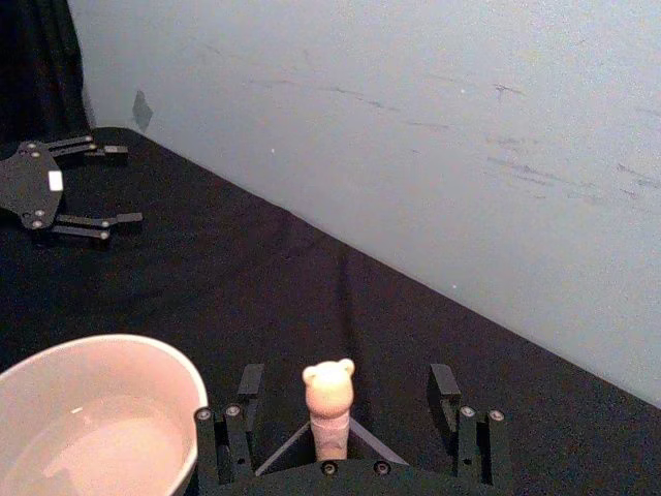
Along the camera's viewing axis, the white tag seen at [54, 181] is 30.5 cm out.
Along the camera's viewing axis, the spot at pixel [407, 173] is 43.2 cm out.
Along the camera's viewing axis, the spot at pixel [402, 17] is 37.2 cm out.
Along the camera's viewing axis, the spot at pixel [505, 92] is 34.1 cm out.
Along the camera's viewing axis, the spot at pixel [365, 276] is 46.4 cm out.
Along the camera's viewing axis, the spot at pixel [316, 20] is 43.1 cm out.
